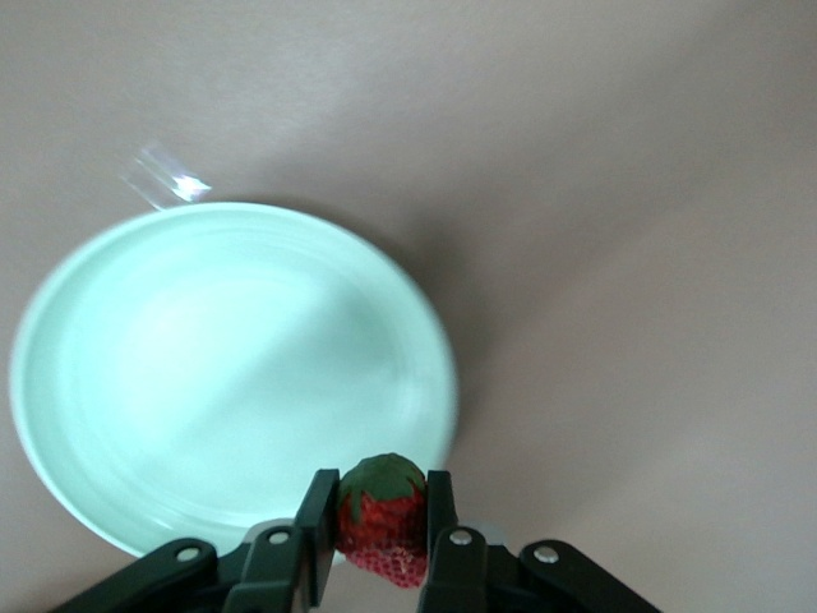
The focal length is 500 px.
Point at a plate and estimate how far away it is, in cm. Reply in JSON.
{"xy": [217, 351], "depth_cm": 24.1}
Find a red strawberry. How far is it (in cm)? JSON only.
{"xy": [381, 494], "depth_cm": 14.2}
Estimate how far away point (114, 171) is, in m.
0.216
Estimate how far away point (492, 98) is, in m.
0.228
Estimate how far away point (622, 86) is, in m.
0.234
